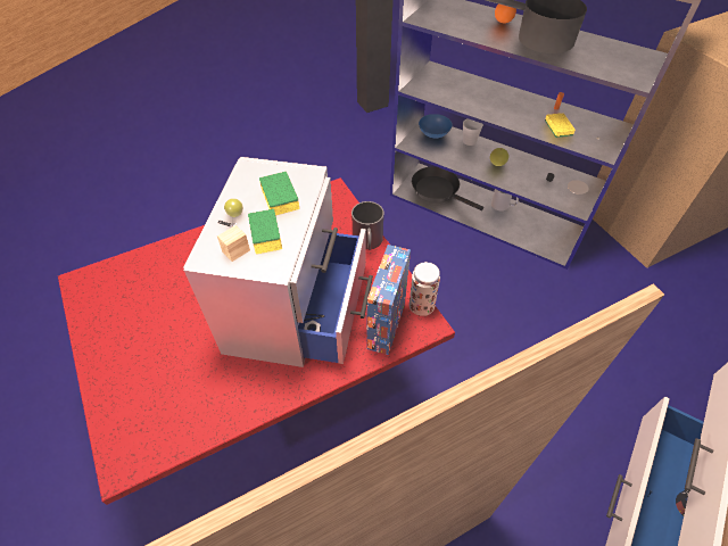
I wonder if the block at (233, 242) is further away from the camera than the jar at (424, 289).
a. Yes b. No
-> b.
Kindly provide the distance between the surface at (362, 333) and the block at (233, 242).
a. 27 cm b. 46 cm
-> b.
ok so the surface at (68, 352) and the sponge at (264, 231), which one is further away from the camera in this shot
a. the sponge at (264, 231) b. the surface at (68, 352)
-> b.
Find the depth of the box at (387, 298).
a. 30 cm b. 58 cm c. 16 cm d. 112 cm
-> d.
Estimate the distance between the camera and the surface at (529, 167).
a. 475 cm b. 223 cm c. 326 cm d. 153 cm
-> b.
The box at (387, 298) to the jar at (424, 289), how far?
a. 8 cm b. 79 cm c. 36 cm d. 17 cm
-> d.
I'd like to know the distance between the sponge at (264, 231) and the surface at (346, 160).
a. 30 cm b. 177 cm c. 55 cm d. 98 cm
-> b.
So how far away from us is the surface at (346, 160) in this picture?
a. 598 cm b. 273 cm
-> b.
